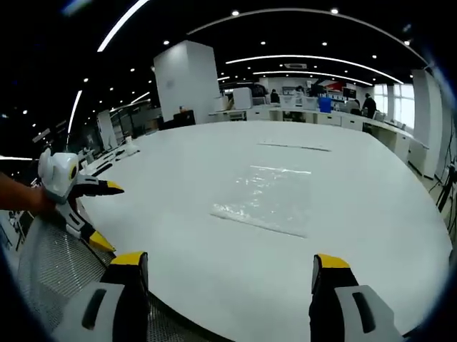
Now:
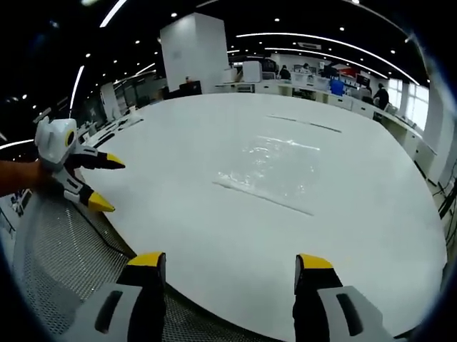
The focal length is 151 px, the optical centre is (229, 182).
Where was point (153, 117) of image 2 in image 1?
[149, 147]
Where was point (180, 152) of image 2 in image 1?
[176, 184]
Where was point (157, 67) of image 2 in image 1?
[151, 96]
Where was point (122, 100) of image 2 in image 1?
[118, 129]
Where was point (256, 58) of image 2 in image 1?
[246, 84]
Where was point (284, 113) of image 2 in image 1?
[275, 139]
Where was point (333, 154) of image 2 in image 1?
[325, 175]
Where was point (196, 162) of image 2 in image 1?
[192, 194]
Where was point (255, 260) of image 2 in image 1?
[254, 285]
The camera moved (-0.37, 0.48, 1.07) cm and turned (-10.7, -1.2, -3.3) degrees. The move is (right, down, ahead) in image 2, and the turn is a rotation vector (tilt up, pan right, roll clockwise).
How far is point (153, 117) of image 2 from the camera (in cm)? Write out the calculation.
Match in image 1: (149, 147)
Lens distortion: too large to triangulate
Depth ≈ 78.6 cm
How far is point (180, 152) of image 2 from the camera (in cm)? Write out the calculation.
Match in image 1: (176, 184)
Lens distortion: small
With the camera's turn undone = (176, 184) rotated by (10.7, 1.2, 3.3) degrees = (179, 153)
Shift in x = 179 - 180 = -1 px, too small to triangulate
Depth ≈ 36.7 cm
